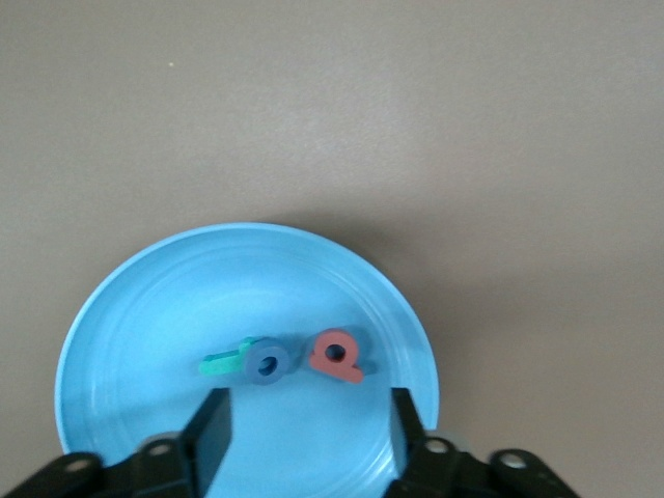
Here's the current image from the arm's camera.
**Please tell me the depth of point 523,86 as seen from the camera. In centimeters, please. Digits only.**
21.4

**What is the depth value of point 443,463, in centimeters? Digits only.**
10.5

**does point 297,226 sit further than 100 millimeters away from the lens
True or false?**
True

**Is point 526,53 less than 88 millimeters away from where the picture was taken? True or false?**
False

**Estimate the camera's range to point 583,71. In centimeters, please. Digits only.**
21.5

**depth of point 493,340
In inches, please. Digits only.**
9.3

